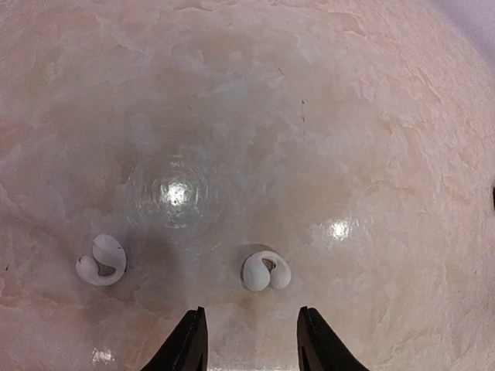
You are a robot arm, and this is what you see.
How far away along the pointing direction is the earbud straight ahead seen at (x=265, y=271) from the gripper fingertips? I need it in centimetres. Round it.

5 centimetres

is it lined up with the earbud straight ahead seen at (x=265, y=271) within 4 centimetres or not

yes

